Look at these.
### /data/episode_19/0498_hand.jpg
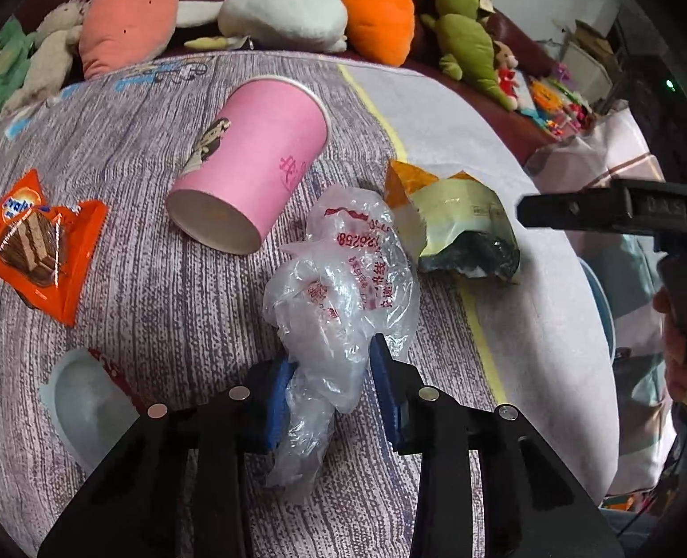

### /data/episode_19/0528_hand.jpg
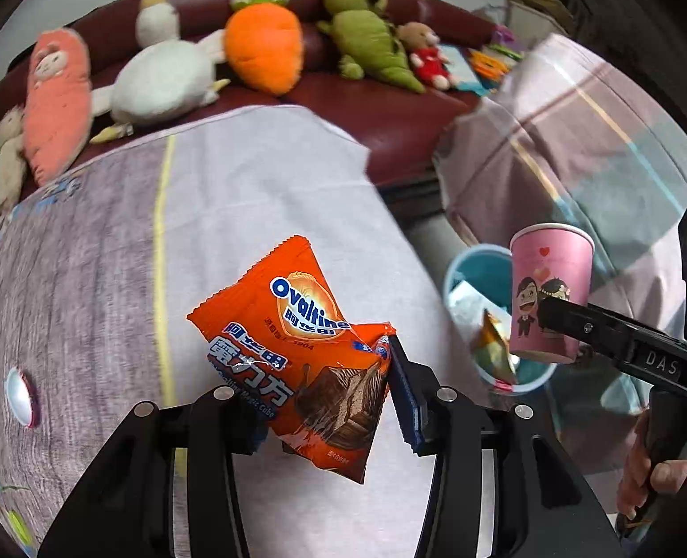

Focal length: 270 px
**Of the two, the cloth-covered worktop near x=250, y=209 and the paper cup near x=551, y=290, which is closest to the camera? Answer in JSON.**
{"estimate": "paper cup"}

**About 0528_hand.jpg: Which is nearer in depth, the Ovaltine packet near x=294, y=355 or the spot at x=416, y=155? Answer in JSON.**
{"estimate": "Ovaltine packet near x=294, y=355"}

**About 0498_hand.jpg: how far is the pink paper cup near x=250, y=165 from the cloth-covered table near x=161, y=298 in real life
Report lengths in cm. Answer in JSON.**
{"estimate_cm": 8.0}

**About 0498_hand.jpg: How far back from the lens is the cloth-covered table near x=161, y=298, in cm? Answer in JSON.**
{"estimate_cm": 11.6}

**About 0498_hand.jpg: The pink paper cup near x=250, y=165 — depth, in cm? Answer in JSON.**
{"estimate_cm": 10.3}

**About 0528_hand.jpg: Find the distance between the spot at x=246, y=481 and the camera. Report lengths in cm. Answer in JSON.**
{"estimate_cm": 15.1}

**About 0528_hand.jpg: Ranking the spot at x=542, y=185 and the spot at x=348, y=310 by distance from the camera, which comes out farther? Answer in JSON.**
{"estimate": "spot at x=542, y=185"}

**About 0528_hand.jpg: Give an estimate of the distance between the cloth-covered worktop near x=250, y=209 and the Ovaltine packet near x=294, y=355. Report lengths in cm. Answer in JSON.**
{"estimate_cm": 23.6}

